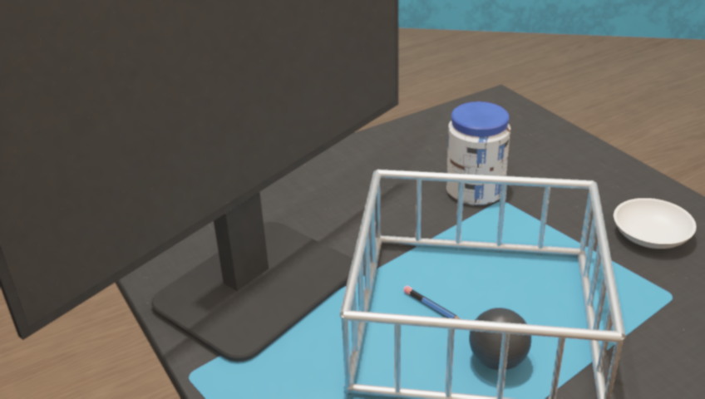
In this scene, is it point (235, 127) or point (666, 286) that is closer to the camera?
point (235, 127)

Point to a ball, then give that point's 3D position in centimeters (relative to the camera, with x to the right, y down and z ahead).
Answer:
(491, 342), at (14.5, 14.8, 82.6)

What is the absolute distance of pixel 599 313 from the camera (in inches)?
34.00

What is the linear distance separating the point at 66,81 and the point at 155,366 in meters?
1.260

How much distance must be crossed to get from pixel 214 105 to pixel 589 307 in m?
0.485

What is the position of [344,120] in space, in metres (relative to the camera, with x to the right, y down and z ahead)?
(-0.010, -0.100, 1.008)

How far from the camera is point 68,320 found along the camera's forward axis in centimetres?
195.9

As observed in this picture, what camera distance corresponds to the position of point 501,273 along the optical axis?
3.278ft

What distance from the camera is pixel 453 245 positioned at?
103.6 cm

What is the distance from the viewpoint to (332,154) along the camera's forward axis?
1255 millimetres

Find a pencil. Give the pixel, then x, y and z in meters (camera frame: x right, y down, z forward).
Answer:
(430, 303), at (0.093, 0.124, 0.945)

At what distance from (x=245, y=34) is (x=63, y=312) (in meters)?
0.330

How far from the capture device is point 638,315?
92.8 centimetres

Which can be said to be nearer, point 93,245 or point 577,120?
point 93,245

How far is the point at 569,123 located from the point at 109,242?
822 millimetres

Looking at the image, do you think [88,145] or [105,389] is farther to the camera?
[105,389]

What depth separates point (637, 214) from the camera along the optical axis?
108.0 cm

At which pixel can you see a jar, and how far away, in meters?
(478, 150), 1.067 meters

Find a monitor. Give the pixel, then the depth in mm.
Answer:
(178, 150), 802 mm

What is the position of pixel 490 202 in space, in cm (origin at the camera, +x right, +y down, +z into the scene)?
(19.5, 0.4, 111.8)

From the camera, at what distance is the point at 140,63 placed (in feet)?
2.390
